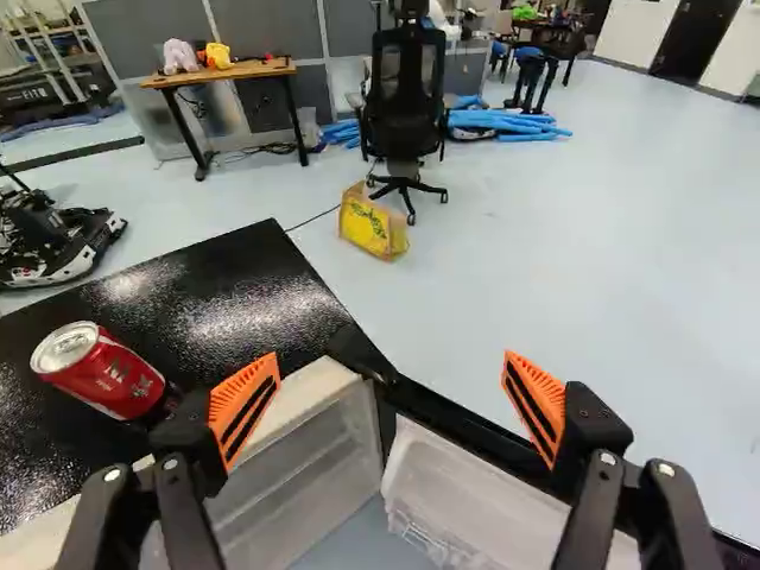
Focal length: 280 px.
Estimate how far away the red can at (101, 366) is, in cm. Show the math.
Physical span ≈ 6.5 cm
Opposite edges: (82, 402), (115, 342)
Apparent span = √((115 − 82)² + (402 − 342)²) = 68 px
Depth = focal length × physical span ÷ apparent span = 280 × 6.5 ÷ 68 = 26.8 cm
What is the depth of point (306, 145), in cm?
257.9
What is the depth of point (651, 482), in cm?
9.9
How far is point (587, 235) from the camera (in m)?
1.843
